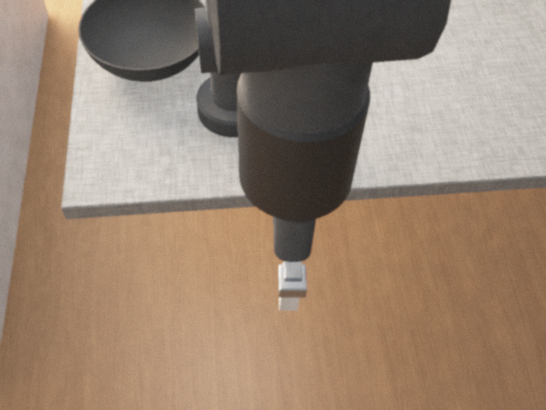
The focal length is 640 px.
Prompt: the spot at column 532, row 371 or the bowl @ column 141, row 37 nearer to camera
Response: bowl @ column 141, row 37

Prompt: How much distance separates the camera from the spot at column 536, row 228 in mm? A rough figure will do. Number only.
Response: 1732

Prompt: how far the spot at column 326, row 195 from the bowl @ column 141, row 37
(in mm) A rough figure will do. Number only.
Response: 781

